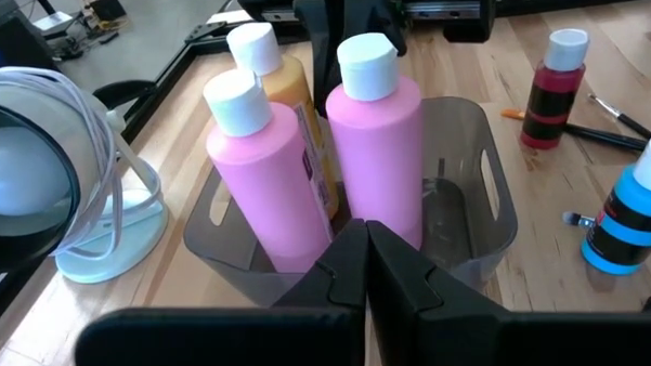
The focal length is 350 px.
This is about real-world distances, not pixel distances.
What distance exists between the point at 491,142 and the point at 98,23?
4.426 meters

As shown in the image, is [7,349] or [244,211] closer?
[244,211]

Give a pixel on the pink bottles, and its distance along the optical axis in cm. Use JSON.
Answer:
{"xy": [381, 130], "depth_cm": 16.5}

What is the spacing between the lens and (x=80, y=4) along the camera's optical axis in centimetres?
375.0

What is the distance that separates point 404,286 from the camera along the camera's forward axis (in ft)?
0.217

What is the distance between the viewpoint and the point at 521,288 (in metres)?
0.232

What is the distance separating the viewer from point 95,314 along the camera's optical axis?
0.947ft

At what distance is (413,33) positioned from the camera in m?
0.512

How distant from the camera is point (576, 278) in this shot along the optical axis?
0.750 feet

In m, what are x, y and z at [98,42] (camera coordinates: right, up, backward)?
(-2.166, 1.338, -3.360)

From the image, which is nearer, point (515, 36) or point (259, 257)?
point (259, 257)

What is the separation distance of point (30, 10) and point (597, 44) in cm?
511.6

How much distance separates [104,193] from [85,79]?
319.1 centimetres

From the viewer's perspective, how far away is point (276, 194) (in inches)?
7.26

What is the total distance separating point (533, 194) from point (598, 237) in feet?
0.225

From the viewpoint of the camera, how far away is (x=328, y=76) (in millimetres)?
232

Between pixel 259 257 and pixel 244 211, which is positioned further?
pixel 259 257

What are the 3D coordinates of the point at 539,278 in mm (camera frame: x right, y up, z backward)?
(146, -65, -234)
